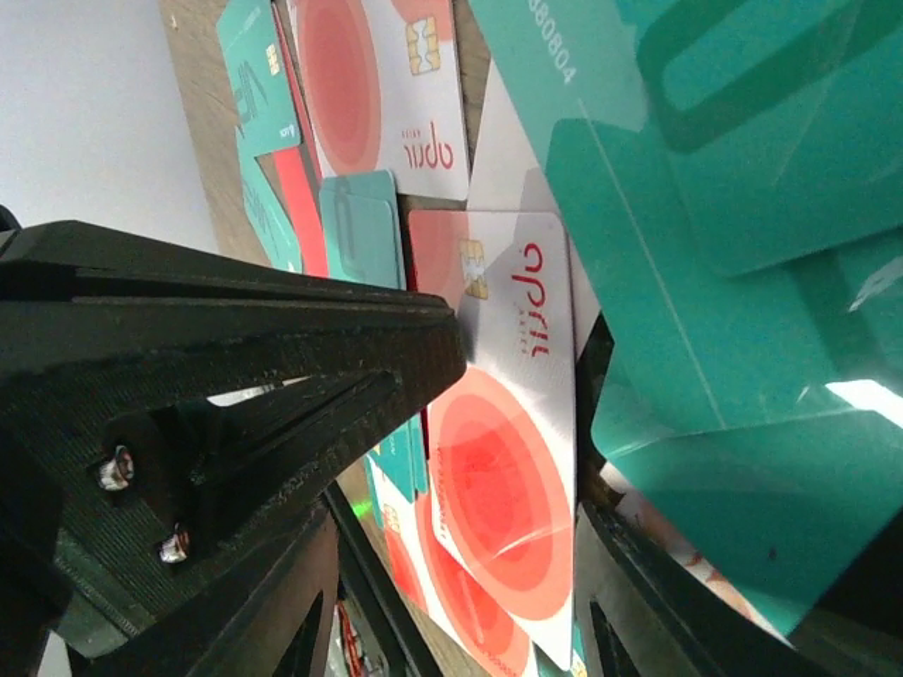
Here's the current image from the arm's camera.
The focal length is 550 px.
To bring the tool in line with the red circle seen at <340, 76>, nudge it left.
To bring the tool in line with the white card seen at <377, 59>, nudge it left.
The axial distance from the jaws to the red circle seen at <340, 76> is three inches.
Along the gripper's pointing direction, the white card seen at <377, 59> lies ahead of the fingertips by two inches.
